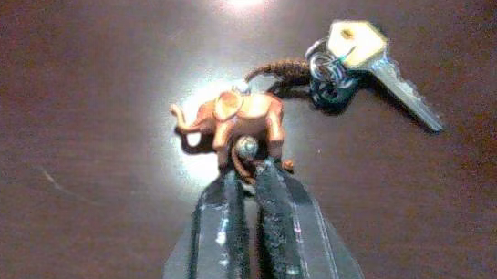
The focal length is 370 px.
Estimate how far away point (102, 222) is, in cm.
12.3
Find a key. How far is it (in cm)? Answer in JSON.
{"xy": [356, 40], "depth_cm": 13.4}
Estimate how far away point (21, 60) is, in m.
0.162
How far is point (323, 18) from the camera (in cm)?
16.0
